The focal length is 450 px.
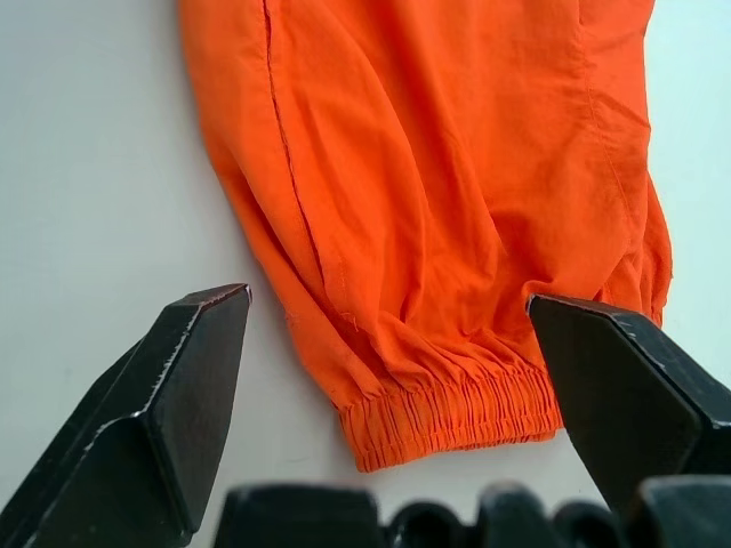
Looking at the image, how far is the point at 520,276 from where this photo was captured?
0.181m

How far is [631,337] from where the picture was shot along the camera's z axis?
69 millimetres

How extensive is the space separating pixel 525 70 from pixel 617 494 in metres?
0.183

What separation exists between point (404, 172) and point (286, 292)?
60mm

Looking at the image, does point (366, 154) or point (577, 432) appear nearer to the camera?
point (577, 432)

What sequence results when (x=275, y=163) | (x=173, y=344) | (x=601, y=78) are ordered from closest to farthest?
(x=173, y=344)
(x=275, y=163)
(x=601, y=78)

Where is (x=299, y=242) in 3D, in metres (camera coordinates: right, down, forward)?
(-0.019, -0.010, 0.147)

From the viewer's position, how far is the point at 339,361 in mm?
150

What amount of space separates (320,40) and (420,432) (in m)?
0.142

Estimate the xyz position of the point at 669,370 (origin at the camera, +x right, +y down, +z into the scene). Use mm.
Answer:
(44, 14, 63)

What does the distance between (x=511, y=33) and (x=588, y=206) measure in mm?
85

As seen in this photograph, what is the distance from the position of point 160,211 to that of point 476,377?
127mm

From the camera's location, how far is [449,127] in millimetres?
176

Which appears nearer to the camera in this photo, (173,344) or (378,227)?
(173,344)

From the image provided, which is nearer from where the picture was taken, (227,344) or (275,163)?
(227,344)

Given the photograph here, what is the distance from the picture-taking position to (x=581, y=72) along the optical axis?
20.3 cm

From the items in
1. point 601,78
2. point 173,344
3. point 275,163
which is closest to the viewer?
point 173,344

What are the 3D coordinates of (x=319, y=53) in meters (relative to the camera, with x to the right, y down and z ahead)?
(-0.014, -0.079, 0.161)

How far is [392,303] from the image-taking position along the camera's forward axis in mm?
162

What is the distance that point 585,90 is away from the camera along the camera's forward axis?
20.2 centimetres

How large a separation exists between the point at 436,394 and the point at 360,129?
9.6 cm

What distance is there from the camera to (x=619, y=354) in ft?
0.230

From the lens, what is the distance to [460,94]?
0.614 feet
